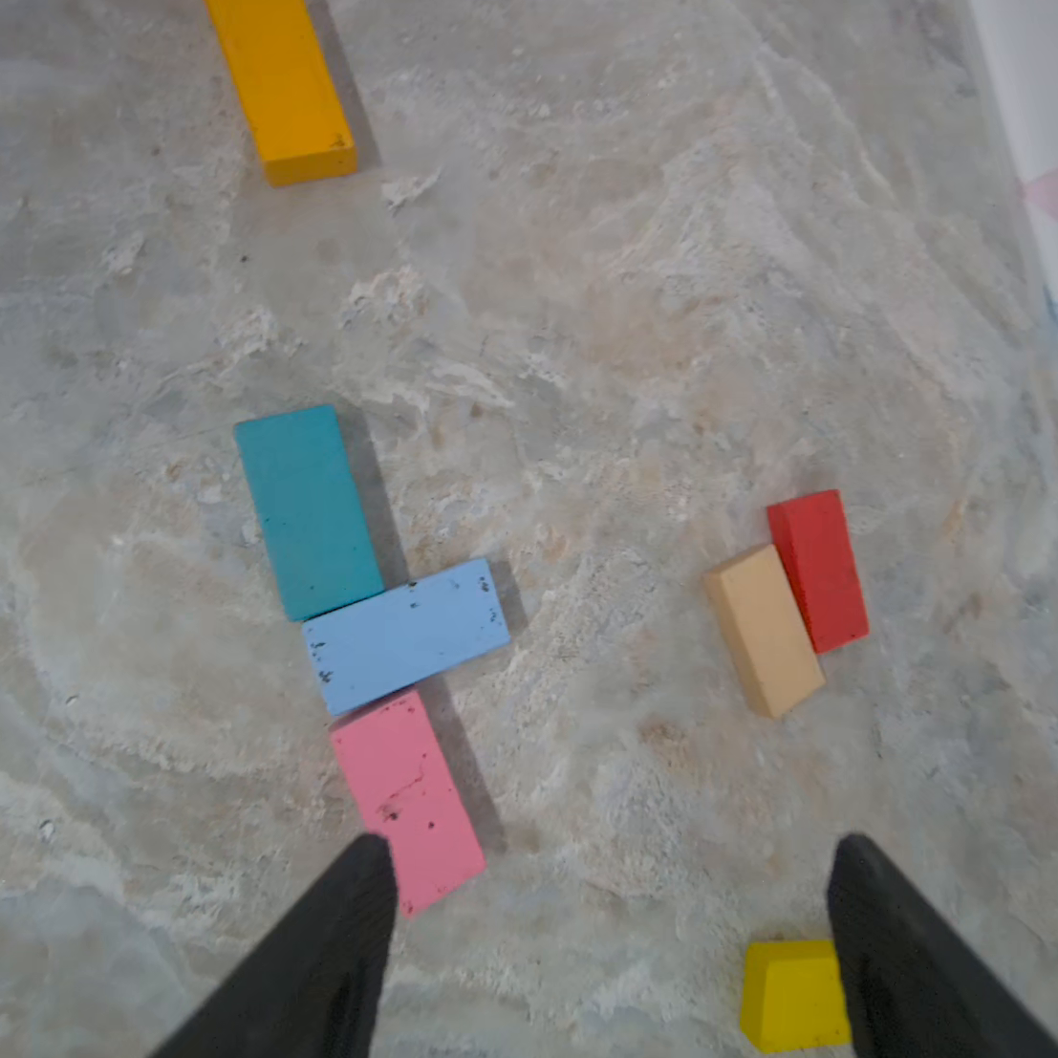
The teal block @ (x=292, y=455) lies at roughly 0.199m from the camera.
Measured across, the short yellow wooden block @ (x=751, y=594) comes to 0.032m.
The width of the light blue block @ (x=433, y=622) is 0.029m.
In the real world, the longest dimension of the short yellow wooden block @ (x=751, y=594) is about 0.061m.
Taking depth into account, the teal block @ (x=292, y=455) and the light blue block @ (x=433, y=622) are 0.065m apart.
